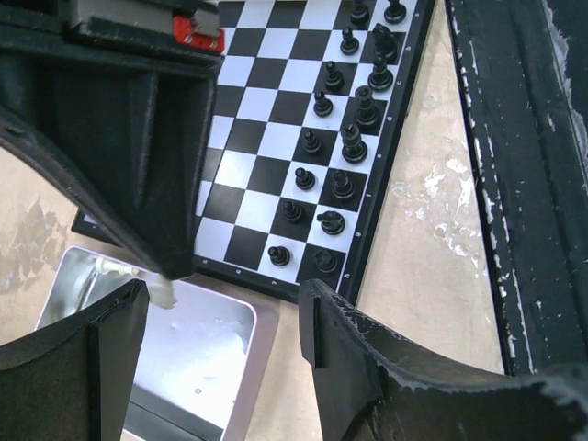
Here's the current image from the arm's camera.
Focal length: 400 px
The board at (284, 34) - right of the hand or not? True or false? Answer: True.
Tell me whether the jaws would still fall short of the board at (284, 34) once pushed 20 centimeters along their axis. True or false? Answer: True.
